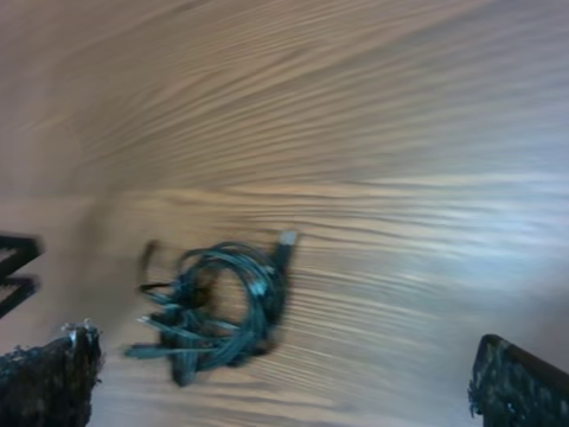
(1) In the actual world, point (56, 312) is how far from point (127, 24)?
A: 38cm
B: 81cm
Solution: A
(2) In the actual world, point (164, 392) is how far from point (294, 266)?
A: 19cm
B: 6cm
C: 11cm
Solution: A
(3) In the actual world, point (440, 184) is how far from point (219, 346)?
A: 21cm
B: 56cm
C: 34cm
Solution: A
